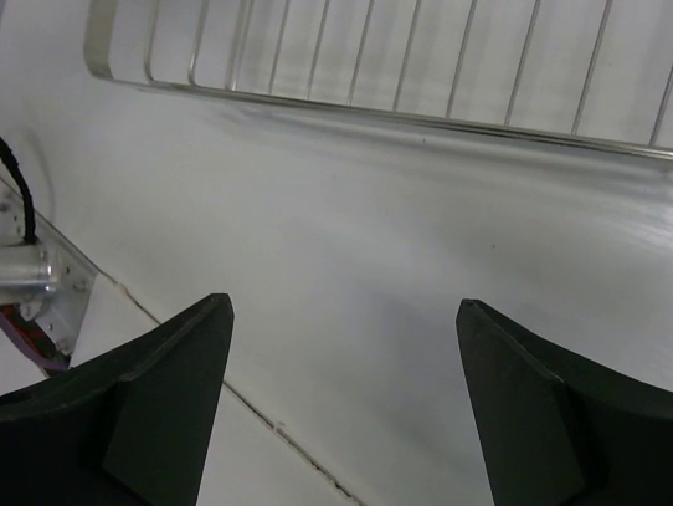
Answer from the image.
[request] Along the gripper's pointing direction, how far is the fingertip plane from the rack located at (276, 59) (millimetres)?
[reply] 226 mm
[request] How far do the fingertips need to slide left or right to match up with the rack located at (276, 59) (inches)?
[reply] Left by 1.8 in
